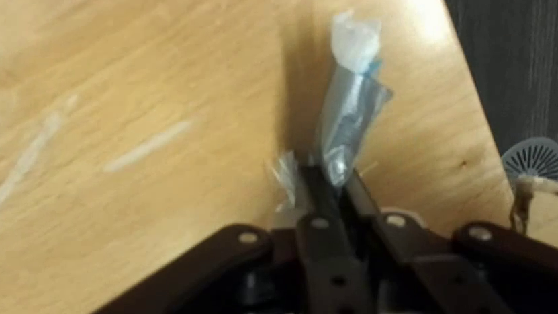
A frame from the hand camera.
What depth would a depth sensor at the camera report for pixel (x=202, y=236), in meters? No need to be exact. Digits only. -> 0.19
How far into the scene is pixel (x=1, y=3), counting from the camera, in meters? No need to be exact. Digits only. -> 0.15
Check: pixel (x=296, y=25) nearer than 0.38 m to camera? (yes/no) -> Yes.
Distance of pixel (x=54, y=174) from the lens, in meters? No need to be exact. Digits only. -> 0.17
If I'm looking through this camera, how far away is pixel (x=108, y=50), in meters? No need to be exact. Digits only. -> 0.16
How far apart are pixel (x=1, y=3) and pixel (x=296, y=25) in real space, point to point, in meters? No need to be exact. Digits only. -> 0.09
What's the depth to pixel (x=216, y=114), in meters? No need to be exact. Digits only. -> 0.17
